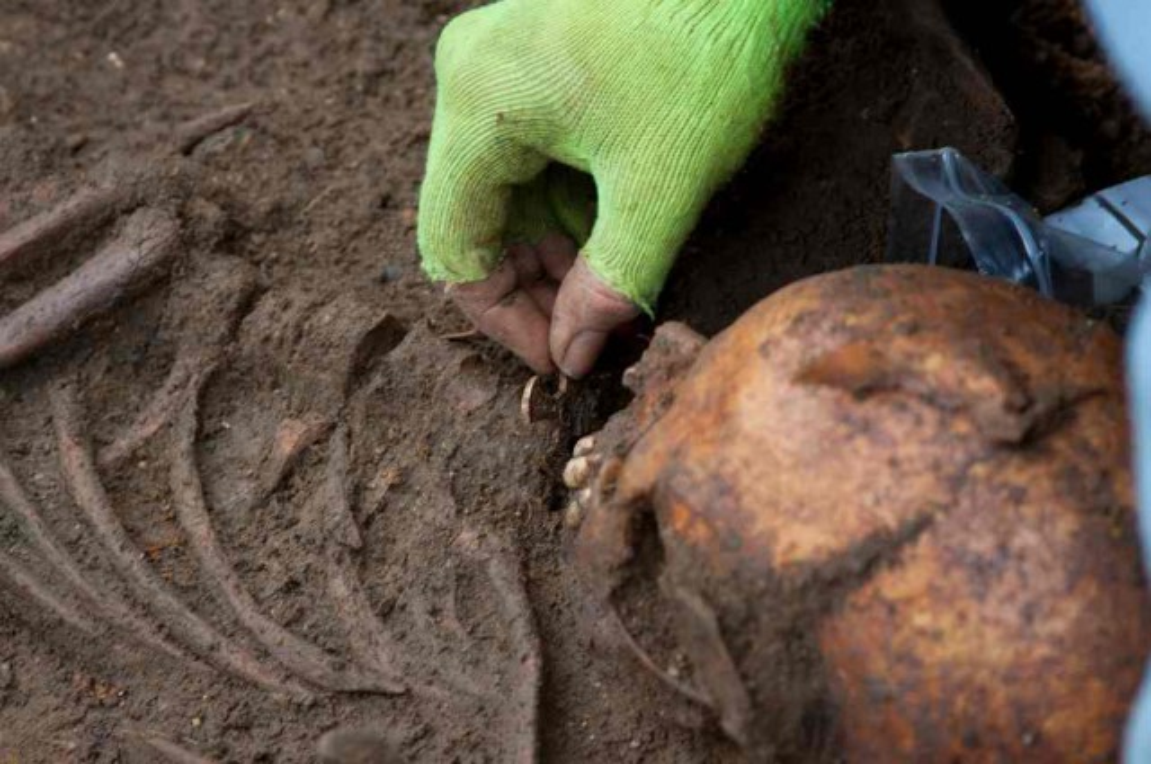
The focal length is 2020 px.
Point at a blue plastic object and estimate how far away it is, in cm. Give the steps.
Position in the image: (1018, 230)
Edges: (892, 200), (1150, 259)
Apparent size = √((1150 - 892)² + (259 - 200)²) = 265 px
Physical size ≈ 10.4 cm
Distance from the camera = focal length · physical size / apparent size = 2020 · 10.4 / 265 = 79.3 cm
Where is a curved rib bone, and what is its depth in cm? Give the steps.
Position in the image: (137, 567)
Edges: (51, 394), (292, 696)
Apparent size = √((292 - 51)² + (696 - 394)²) = 386 px
Physical size ≈ 14.4 cm
Distance from the camera = focal length · physical size / apparent size = 2020 · 14.4 / 386 = 75.4 cm
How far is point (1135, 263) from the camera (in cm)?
79.1
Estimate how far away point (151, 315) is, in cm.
82.8
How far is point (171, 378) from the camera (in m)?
0.808
